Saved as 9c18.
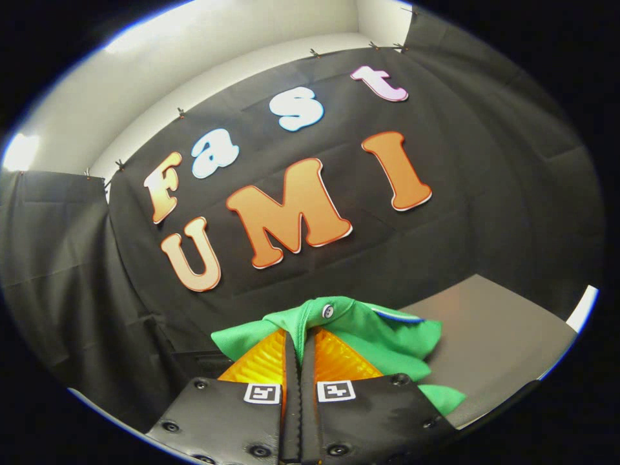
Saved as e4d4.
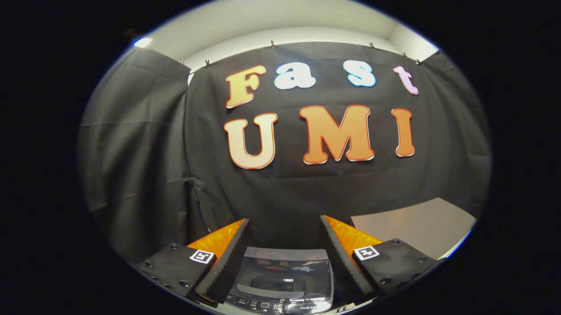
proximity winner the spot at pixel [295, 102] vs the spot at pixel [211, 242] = spot at pixel [211, 242]
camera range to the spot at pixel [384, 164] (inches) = 24
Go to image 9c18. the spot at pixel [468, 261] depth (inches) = 23
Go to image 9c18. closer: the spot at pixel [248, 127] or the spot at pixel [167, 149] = spot at pixel [248, 127]
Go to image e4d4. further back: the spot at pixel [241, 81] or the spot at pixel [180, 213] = spot at pixel [241, 81]
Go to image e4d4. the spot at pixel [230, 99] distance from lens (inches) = 32
